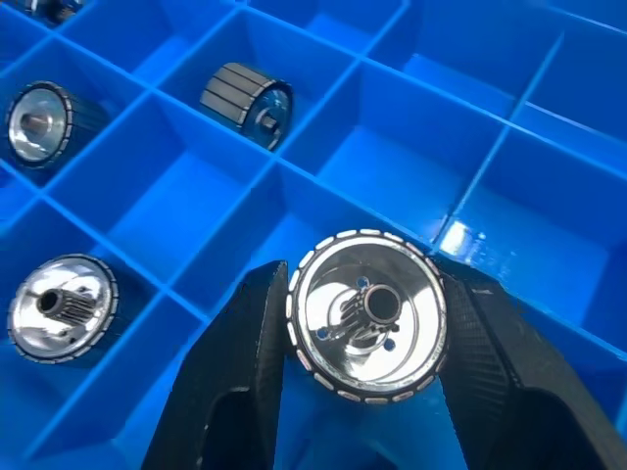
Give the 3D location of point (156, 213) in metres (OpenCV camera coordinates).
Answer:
(-0.063, -0.009, 0.153)

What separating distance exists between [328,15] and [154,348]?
17.3 centimetres

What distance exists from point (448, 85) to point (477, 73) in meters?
0.014

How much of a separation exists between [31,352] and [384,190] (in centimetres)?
13.0

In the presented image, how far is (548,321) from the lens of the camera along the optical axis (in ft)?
0.324

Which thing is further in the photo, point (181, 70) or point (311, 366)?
point (181, 70)

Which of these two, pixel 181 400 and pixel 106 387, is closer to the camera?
pixel 181 400

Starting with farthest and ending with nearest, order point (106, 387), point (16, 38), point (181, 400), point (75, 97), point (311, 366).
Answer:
point (16, 38)
point (75, 97)
point (106, 387)
point (311, 366)
point (181, 400)

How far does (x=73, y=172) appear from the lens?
12.7cm

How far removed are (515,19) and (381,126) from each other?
63 mm

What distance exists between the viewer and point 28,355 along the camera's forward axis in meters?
0.115

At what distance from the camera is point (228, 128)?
0.448 ft

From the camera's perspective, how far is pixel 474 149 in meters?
0.137

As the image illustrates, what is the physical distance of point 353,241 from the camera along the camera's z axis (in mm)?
95

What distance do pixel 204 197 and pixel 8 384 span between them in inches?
3.42

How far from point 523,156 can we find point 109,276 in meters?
0.141

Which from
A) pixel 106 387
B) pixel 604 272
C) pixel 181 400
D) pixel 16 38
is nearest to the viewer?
pixel 181 400

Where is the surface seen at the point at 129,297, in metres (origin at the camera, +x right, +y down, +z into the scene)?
(-0.061, 0.020, 0.127)

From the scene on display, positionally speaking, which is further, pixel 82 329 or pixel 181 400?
pixel 82 329

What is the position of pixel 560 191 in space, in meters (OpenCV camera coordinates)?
(0.082, -0.015, 0.128)

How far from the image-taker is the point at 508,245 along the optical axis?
0.450 feet

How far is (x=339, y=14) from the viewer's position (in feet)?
0.617

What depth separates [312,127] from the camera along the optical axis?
0.134 m
